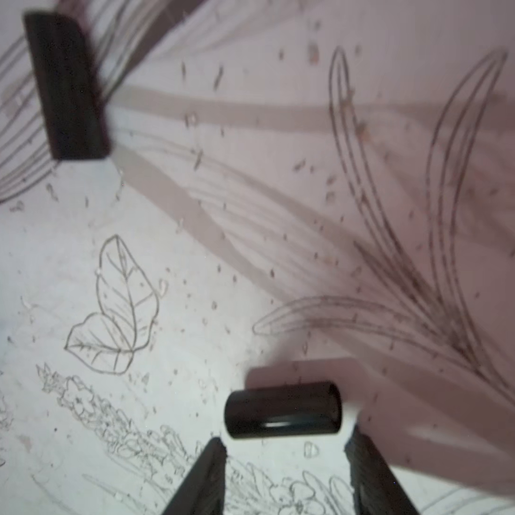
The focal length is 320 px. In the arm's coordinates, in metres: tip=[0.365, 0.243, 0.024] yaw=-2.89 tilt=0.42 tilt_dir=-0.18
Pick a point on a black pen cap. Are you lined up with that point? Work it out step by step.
Black pen cap: at (283, 409)
Going straight down, the gripper lands at: (296, 427)
Error right in the picture ≈ -0.001 m
Error up in the picture ≈ 0.013 m
Picture right, in the arm's axes = (cos(yaw), sin(yaw)) = (cos(-2.89), sin(-2.89)) = (-0.969, -0.249)
Picture up, in the arm's axes = (-sin(yaw), cos(yaw)) = (0.249, -0.969)
Move = error right * picture right + error up * picture up = -0.001 * (-0.969, -0.249) + 0.013 * (0.249, -0.969) = (0.004, -0.012) m
Goal = tip + move = (0.365, 0.243) + (0.004, -0.012) = (0.369, 0.231) m
Length of the move = sqrt(0.004^2 + (-0.012)^2) = 0.013 m
Lined up (within 0.02 m)? 0.013 < 0.02, so yes
